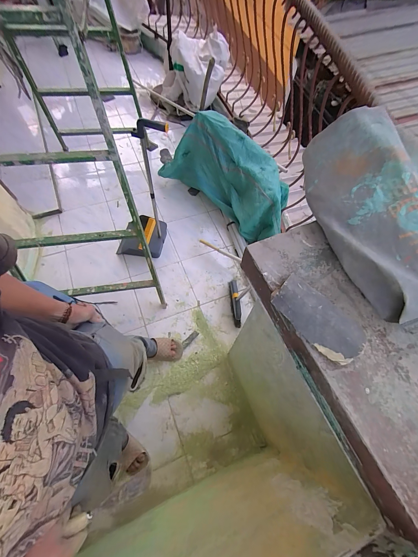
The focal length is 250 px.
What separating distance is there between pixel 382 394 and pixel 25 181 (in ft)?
7.154

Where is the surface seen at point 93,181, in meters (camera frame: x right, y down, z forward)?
(-0.879, -0.738, 1.900)

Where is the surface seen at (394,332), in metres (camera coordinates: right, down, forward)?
(0.288, 0.083, 0.388)

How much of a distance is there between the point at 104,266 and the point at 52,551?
127.6 cm

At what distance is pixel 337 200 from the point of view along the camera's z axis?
0.436 m

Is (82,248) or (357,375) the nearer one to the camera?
(357,375)

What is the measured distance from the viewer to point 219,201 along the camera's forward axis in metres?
1.634

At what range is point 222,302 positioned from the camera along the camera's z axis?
136.7cm

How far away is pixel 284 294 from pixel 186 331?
960 mm

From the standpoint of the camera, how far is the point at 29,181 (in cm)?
169.9

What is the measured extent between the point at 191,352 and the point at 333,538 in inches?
33.86

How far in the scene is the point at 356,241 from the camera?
1.345ft

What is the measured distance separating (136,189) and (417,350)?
1.774m

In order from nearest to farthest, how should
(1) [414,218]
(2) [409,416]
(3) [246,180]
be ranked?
(2) [409,416] → (1) [414,218] → (3) [246,180]

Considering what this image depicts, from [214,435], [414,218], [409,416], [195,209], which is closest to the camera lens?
[409,416]

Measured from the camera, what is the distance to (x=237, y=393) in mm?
1138

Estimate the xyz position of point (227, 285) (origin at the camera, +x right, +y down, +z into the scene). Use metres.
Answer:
(0.105, 0.041, 1.401)

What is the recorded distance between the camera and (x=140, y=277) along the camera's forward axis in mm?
1409

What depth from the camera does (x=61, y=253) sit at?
149.0 cm

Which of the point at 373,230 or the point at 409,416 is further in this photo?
the point at 373,230

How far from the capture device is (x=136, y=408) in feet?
3.671

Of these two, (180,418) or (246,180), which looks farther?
(246,180)

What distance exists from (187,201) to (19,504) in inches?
65.94
